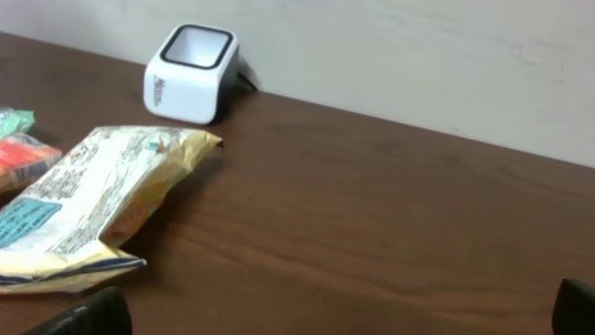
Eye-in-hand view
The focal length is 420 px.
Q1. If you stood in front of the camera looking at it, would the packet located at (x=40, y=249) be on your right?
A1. Yes.

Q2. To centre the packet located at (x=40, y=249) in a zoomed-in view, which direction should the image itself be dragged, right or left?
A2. Right.

